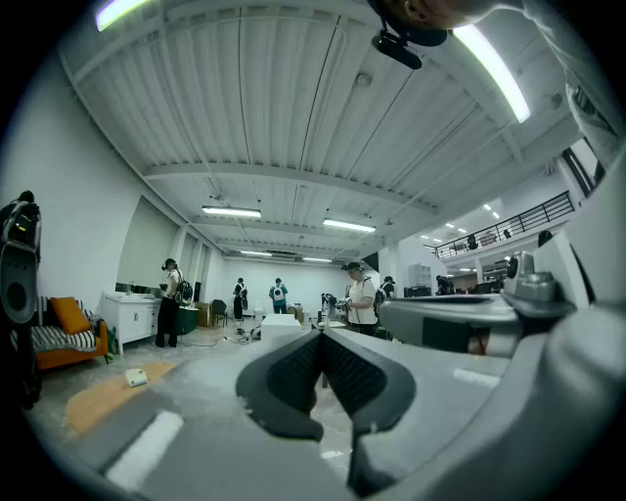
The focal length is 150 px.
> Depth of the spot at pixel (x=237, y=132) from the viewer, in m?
Roughly 1.31 meters.
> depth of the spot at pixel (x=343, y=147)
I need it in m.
Roughly 1.57 meters.
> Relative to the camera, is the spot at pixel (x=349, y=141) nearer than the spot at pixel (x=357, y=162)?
Yes.
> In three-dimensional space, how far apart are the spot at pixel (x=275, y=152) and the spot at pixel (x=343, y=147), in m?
Roughly 0.87 meters.
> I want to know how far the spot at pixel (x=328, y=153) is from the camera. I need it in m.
Roughly 1.67 meters.
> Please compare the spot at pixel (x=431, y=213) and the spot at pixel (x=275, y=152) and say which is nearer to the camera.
The spot at pixel (x=275, y=152).
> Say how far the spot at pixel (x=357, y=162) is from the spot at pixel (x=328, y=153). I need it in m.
Roughly 0.43 meters.
